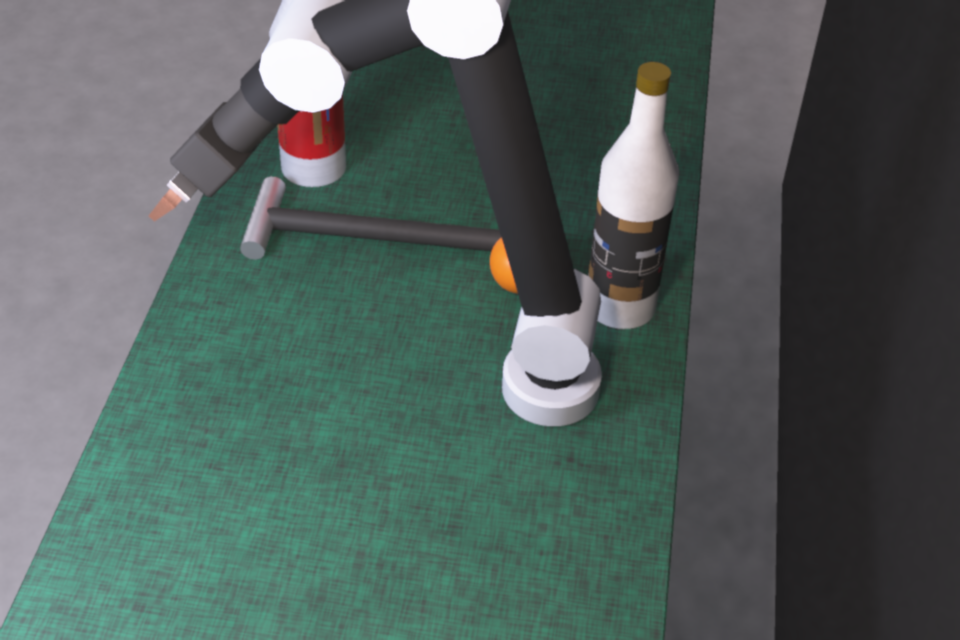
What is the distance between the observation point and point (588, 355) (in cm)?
131.1

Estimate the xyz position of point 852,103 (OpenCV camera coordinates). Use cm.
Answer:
(54.1, -31.5, 204.2)

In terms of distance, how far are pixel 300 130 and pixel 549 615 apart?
0.636m

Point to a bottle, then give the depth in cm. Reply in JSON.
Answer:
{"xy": [635, 208], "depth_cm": 136.4}

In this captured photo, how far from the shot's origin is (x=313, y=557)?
4.159 ft

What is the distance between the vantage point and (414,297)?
1.506 metres

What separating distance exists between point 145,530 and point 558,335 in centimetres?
41.8

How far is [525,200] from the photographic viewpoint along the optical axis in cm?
121.2

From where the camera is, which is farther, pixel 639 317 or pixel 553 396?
pixel 639 317

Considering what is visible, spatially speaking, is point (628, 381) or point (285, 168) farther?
point (285, 168)

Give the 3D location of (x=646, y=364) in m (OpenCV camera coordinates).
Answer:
(0.171, 0.046, 1.448)

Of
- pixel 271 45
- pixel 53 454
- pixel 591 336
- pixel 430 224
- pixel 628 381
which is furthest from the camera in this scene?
pixel 53 454

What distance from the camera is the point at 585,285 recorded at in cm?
134.2

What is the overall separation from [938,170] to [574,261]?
1.288 feet

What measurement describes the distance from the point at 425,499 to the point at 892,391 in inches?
20.70

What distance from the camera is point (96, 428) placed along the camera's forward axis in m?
1.365

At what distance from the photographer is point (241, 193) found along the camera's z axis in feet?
5.303

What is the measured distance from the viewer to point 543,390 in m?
1.371
